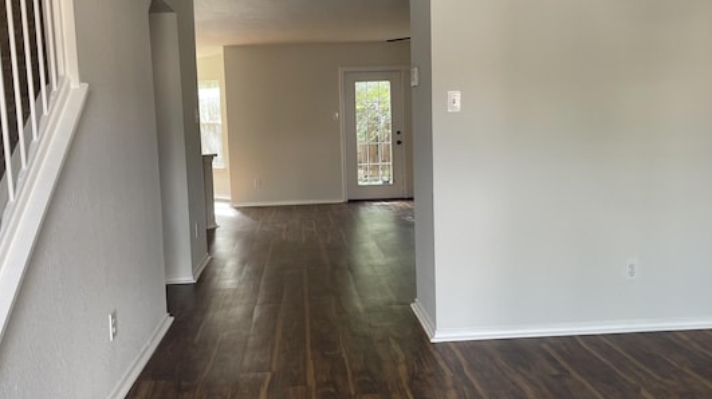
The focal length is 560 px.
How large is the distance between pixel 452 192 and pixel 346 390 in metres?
1.15

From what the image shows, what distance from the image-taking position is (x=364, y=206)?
25.8 feet

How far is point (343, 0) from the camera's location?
17.3 feet

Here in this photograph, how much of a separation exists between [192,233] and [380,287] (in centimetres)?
150

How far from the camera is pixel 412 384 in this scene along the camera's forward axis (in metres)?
2.55

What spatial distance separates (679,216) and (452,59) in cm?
153

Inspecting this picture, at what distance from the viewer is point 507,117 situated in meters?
2.95

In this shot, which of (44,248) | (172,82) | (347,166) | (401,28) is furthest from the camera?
(347,166)

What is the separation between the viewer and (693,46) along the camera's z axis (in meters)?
2.99

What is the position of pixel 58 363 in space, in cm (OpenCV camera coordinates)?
(-101, 56, 189)

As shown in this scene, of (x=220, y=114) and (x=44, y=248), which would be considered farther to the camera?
(x=220, y=114)

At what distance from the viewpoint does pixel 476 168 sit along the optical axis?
2973mm

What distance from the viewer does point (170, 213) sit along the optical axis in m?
4.12

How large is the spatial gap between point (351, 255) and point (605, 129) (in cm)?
257

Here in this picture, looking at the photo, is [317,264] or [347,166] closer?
[317,264]

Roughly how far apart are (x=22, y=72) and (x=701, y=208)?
3.52 metres

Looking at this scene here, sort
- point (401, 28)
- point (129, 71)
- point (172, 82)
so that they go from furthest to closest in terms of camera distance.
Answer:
point (401, 28)
point (172, 82)
point (129, 71)

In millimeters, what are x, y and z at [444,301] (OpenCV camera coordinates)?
(477, 552, 3042)

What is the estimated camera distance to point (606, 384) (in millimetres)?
2508

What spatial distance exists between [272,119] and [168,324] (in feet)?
17.1

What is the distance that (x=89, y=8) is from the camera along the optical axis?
2.23 metres

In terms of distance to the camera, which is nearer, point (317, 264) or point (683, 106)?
point (683, 106)

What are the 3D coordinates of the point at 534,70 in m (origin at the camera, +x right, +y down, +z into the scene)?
(0.93, -0.68, 2.93)
